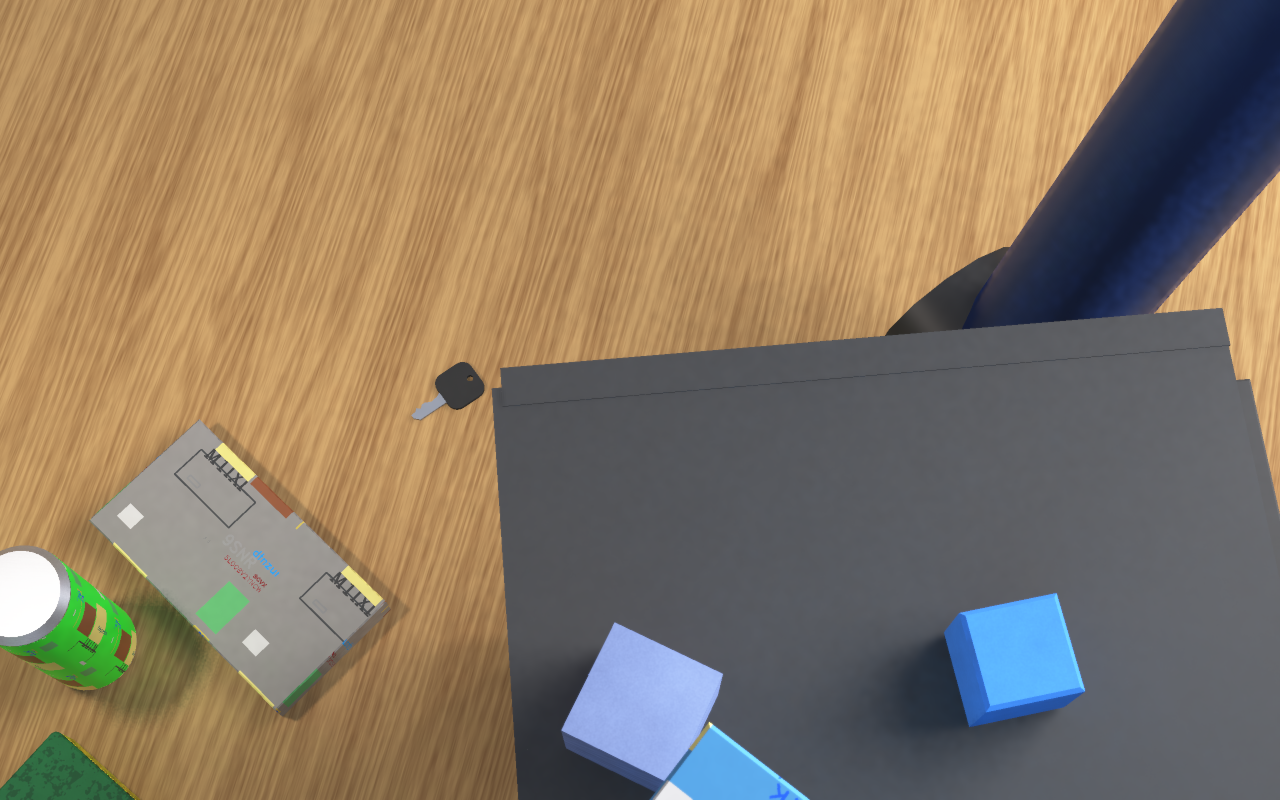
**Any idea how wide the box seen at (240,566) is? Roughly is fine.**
Approximately 9 centimetres.

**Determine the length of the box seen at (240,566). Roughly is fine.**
Approximately 17 centimetres.

